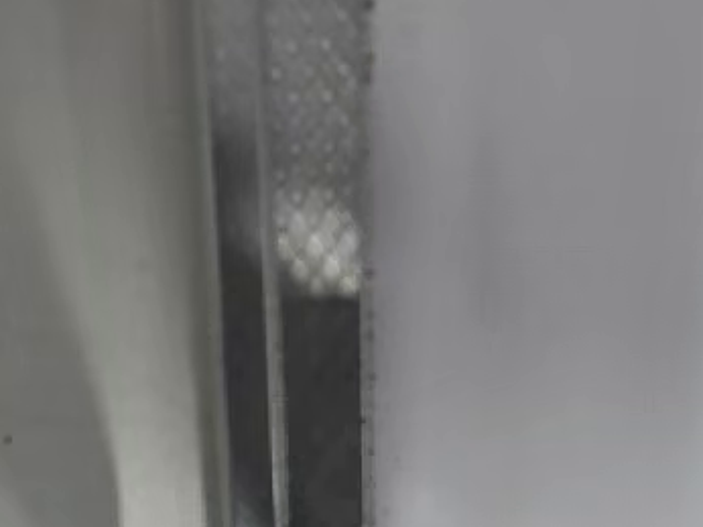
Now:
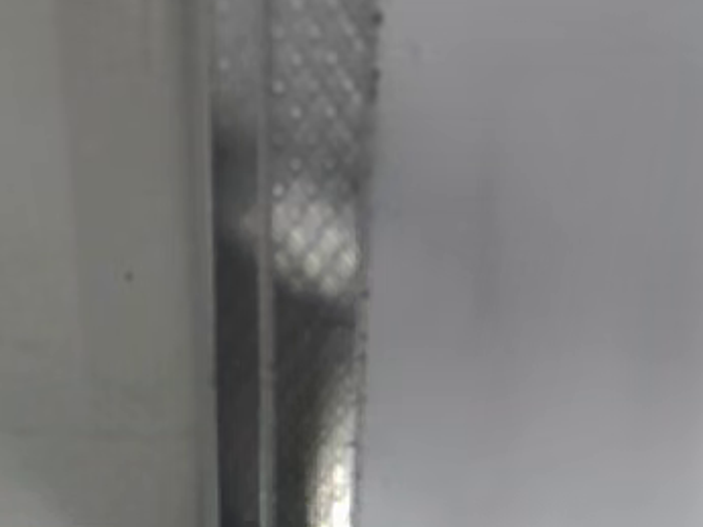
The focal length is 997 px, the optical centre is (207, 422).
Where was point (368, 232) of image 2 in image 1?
[369, 212]
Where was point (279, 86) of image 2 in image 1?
[275, 73]
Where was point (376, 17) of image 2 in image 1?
[368, 3]
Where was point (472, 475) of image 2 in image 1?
[485, 456]
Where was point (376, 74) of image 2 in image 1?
[370, 58]
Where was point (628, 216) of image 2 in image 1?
[632, 197]
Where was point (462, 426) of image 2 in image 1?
[473, 408]
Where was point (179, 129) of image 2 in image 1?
[189, 123]
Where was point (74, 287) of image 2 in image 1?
[91, 279]
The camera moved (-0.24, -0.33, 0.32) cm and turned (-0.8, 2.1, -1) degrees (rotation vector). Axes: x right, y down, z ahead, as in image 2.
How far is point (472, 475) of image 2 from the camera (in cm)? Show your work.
In image 1: (485, 456)
Lens distortion: small
Without the rotation = (485, 456) rotated by (0.8, -2.1, 1) degrees = (445, 446)
Shift in y = 446 - 475 = -29 px
Pixels from centre = 446 - 422 = 24 px
Depth = (focal length * move down - pixels from centre * move ahead) / shift = (997 * (-0.33) - 24 * 0.32) / (-29) = (-329.01 - 7.68) / (-29) = -336.69 / (-29) = 11.6 cm
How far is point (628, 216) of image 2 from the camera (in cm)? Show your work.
In image 1: (632, 197)
Lens distortion: small
Without the rotation = (632, 197) rotated by (0.8, -2.1, 1) degrees = (595, 193)
Shift in x = 595 - 628 = -33 px
Pixels from centre = 595 - 207 = 388 px
Depth = (focal length * move right - pixels from centre * move ahead) / shift = (997 * (-0.24) - 388 * 0.32) / (-33) = (-239.28 - 124.16) / (-33) = -363.44 / (-33) = 11.0 cm
